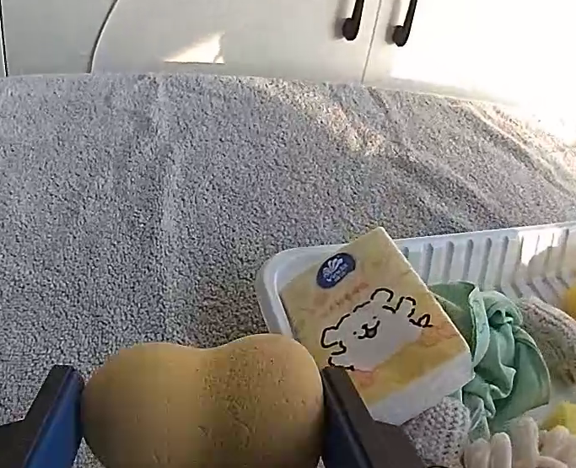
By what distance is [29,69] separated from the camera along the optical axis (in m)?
0.459

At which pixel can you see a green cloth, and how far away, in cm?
(508, 357), 20.6 cm

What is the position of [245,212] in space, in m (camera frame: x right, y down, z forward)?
(-0.024, -0.013, 0.301)

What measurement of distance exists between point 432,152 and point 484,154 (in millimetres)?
57

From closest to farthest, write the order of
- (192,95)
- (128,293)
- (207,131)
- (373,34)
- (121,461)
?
1. (121,461)
2. (128,293)
3. (207,131)
4. (192,95)
5. (373,34)

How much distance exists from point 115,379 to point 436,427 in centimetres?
12.0

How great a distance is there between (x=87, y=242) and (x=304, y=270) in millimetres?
114

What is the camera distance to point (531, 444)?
0.534 ft

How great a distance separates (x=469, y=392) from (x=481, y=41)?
500 mm

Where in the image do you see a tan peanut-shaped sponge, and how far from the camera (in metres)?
(205, 421), 0.100 metres

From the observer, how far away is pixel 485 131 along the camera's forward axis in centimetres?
45.8

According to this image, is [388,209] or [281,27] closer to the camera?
[388,209]

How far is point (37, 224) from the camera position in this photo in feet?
0.855

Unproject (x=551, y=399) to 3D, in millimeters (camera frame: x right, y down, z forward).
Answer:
(139, 82, 235)

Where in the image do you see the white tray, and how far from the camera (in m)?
(530, 248), 0.295 m

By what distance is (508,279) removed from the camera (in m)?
0.296

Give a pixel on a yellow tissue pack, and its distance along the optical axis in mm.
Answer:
(378, 336), 179 mm

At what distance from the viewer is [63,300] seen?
0.226 meters

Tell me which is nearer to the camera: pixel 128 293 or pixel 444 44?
pixel 128 293

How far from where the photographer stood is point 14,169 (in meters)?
0.292

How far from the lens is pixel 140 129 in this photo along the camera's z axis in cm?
34.8
